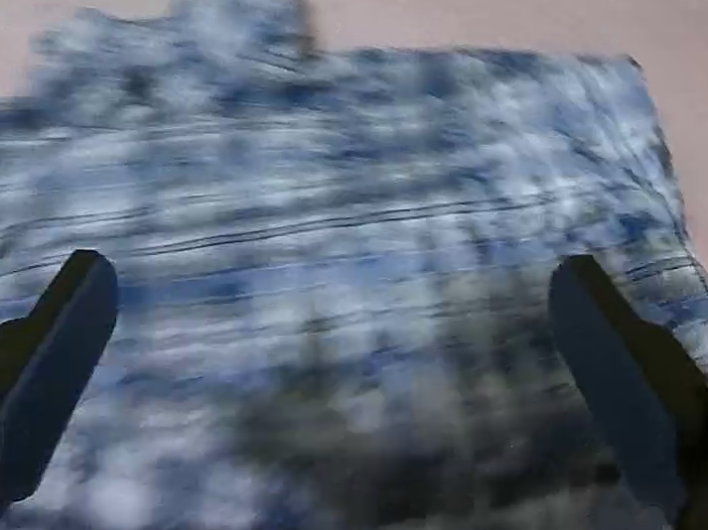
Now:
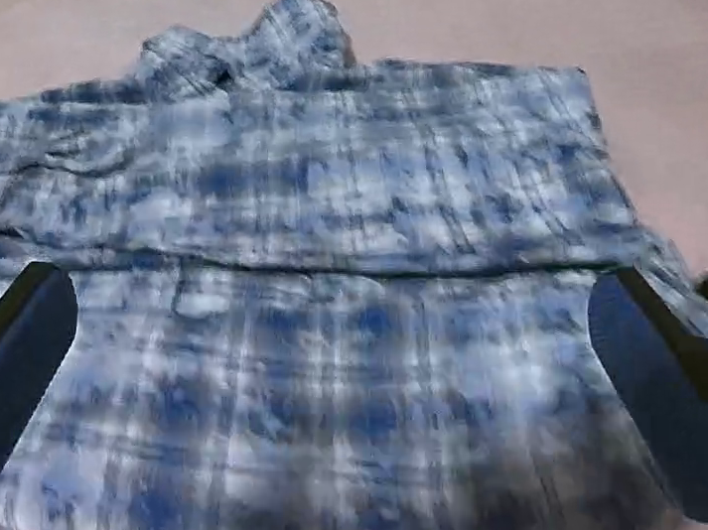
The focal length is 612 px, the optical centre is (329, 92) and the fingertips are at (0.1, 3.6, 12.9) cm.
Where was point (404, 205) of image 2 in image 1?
[394, 345]
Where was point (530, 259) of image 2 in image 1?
[588, 464]
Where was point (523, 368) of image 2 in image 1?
out of view
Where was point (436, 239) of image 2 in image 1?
[444, 424]
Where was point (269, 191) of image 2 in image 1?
[194, 309]
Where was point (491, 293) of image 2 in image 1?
[525, 527]
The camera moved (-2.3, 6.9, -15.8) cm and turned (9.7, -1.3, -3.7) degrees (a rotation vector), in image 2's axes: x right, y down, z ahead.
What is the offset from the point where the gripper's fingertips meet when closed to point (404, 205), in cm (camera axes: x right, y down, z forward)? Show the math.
Same point in image 1: (394, 345)
Lens distortion: noticeable, but triangulation still works here
With the camera's turn undone = (394, 345) rotated by (-9.7, 1.3, 3.7) degrees = (393, 482)
Parallax in y = 482 - 205 = 277 px
Pixels from centre = 482 - 92 = 390 px
Depth = (focal length * move down - pixels from centre * move ahead) / parallax = (612 * 6.9 - 390 * (-15.8)) / 277 = (4222.8 - (-6162)) / 277 = 10384.8 / 277 = 37.5 cm
Right of the camera ≈ 4.7 cm
Down from the camera ≈ 7.1 cm
From the fingertips = (right, down, depth) - fingertips = (4.7, 7.1, 37.5) - (0.1, 3.6, 12.9) = (4.6, 3.5, 24.6) cm
Between the fingers? no
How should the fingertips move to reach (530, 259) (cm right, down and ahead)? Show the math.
Same point in image 1: (588, 464)
Lens distortion: too large to triangulate
Estimated depth ≈ 30.7 cm
Right of the camera ≈ 10.8 cm
Down from the camera ≈ 9.0 cm
From the fingertips = (right, down, depth) - fingertips = (10.8, 9.0, 30.7) - (0.1, 3.6, 12.9) = (10.7, 5.4, 17.8) cm
Between the fingers? no
